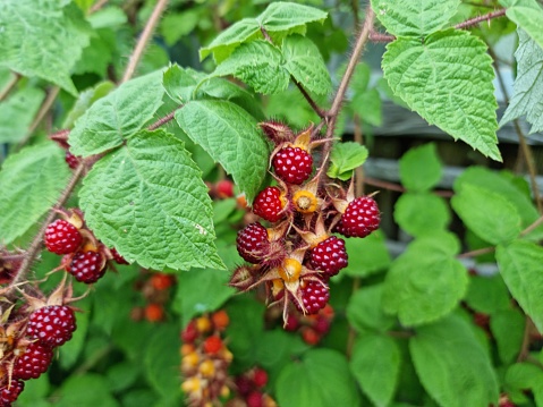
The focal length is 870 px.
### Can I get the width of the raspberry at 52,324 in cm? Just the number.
1.3

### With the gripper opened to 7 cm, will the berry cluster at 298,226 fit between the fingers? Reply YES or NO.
YES.

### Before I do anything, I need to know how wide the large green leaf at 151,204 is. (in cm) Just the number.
4.1

